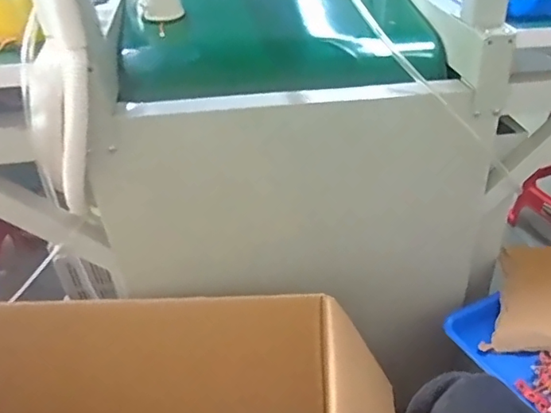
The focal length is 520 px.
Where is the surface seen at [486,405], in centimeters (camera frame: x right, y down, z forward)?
(19.7, 18.4, 44.6)

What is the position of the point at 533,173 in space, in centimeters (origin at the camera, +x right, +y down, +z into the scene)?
(85.1, -10.8, 161.5)

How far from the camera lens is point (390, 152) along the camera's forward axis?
2.487ft

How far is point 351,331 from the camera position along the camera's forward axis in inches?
25.09

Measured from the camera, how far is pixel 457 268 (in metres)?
0.768

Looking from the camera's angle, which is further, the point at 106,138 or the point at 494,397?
the point at 106,138

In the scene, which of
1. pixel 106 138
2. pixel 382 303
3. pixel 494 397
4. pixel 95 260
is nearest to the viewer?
pixel 494 397

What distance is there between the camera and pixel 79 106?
556mm

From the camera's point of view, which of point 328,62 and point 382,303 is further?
point 382,303

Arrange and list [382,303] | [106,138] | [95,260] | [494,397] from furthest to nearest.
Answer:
[382,303], [95,260], [106,138], [494,397]

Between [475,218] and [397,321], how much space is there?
0.204m

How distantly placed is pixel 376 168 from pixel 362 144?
1.64 inches

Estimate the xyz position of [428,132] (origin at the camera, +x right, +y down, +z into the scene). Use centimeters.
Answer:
(22.0, -10.3, 71.7)

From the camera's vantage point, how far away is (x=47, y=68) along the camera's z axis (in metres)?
0.538

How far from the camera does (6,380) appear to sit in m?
0.768

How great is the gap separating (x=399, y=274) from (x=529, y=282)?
0.203 m

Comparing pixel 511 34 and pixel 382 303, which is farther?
pixel 382 303

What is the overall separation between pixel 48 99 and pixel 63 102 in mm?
13

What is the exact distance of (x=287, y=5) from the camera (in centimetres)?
72.0

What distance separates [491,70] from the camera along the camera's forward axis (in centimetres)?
58.4

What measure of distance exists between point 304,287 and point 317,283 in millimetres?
22

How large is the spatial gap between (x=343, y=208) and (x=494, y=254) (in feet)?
0.828

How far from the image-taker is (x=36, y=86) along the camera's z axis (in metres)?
0.541
